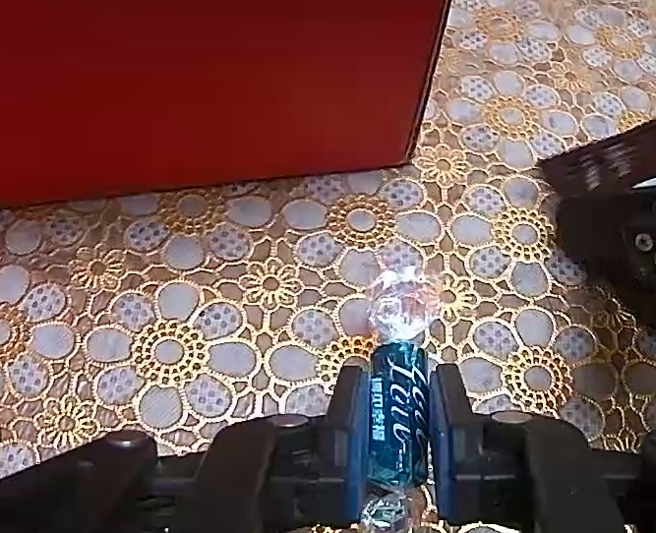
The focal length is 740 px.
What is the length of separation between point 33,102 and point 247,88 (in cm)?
5.2

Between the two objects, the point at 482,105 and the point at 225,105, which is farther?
the point at 482,105

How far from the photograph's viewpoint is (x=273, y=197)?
21.4cm

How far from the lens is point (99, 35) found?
0.481 ft

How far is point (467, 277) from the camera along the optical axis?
0.205m

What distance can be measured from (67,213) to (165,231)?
1.22 inches

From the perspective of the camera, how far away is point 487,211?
217 mm

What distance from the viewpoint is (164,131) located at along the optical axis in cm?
18.4

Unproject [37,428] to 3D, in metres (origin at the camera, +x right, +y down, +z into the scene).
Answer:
(-0.075, 0.042, 0.176)

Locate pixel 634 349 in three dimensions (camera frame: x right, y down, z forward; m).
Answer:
(0.087, 0.025, 0.197)

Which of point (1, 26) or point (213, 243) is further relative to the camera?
point (213, 243)

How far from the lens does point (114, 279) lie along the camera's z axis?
19.8cm

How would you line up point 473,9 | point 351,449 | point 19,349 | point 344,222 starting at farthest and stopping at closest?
point 473,9, point 344,222, point 19,349, point 351,449

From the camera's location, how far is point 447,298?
0.662 ft

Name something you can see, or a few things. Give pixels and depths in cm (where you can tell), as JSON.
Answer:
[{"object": "brown packet", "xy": [641, 164], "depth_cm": 18.1}, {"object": "small teal wrapped candy", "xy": [397, 420]}, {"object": "red box", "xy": [41, 86], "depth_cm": 15.8}]

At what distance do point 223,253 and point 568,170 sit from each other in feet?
0.333

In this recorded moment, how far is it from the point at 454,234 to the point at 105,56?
0.364ft

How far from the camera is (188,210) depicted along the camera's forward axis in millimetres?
210
